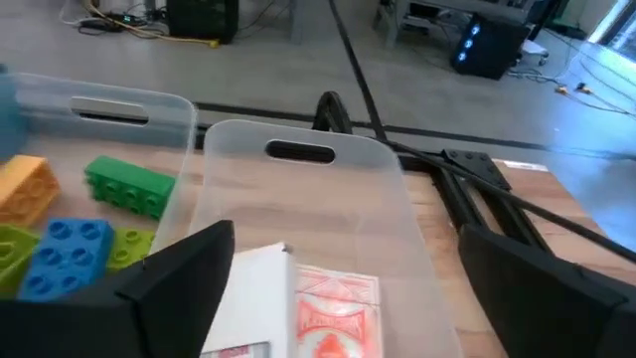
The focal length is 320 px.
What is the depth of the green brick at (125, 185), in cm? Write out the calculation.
Real size ≈ 6.6 cm
Edges: (84, 172), (167, 199)
Size in pixels = sqrt((167 - 84)^2 + (199 - 172)^2) = 87 px
Distance = focal length * real size / size in pixels = 320 * 6.6 / 87 = 24.3 cm
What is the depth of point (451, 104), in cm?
255.7
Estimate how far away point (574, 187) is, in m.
2.072
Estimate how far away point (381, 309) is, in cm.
24.3
